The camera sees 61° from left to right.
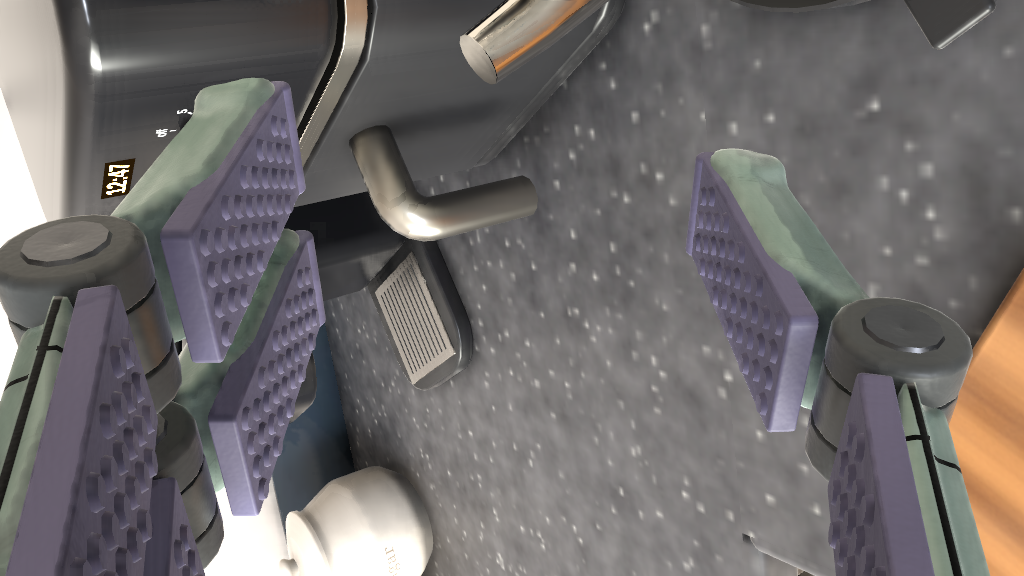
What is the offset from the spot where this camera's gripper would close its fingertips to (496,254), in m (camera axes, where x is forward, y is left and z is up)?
(0.553, 0.011, 0.021)

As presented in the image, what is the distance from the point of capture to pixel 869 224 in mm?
412

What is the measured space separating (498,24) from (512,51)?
0.011m

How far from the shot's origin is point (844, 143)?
412 mm

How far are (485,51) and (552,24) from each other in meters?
0.029

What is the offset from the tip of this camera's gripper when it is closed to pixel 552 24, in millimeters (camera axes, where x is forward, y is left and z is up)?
(198, -17, 94)

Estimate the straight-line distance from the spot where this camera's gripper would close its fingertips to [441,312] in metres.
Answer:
0.622

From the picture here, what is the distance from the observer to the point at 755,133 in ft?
1.485

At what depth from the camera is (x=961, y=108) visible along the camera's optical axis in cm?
36.4

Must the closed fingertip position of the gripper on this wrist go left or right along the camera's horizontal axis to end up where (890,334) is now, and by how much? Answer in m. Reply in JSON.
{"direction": "right", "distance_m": 0.043}

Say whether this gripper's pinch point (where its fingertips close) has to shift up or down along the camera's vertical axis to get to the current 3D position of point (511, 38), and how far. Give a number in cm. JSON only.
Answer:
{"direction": "up", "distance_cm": 8.7}

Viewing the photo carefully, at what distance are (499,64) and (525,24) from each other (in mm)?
18

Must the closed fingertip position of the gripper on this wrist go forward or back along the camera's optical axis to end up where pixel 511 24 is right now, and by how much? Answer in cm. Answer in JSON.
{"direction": "forward", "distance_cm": 19.3}

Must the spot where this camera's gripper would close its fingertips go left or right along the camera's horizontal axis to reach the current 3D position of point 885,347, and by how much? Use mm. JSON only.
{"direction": "right", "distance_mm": 42}

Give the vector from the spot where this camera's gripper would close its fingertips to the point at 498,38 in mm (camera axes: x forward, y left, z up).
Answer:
(191, 3, 87)

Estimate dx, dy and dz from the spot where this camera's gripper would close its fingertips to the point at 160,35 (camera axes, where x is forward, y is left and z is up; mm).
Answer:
(224, 142, 98)

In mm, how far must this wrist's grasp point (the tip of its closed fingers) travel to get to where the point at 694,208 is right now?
34

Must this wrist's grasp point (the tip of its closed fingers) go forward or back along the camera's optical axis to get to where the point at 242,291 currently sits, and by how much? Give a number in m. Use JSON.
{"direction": "back", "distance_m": 0.022}

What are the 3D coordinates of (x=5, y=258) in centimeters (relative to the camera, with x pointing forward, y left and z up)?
(8.8, 5.1, 0.3)

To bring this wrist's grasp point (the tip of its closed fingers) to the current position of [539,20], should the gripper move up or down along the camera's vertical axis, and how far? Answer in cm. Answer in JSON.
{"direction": "up", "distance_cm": 9.5}
